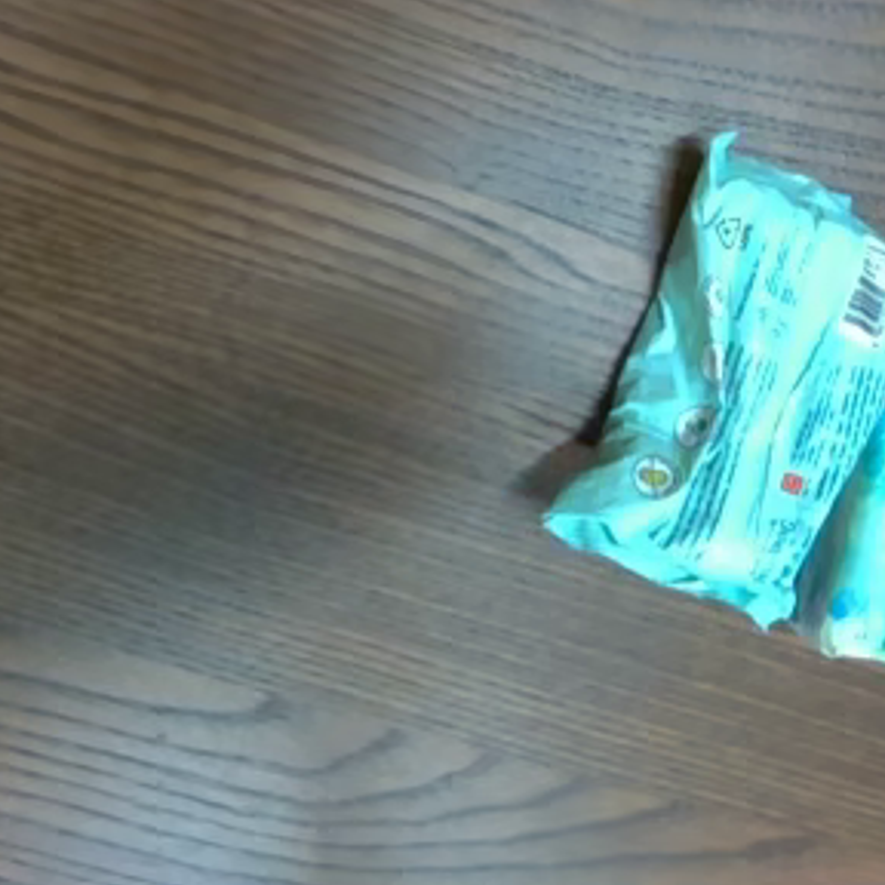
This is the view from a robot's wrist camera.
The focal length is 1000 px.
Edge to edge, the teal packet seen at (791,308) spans 6.8cm.
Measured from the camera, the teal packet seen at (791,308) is 27.2cm away.
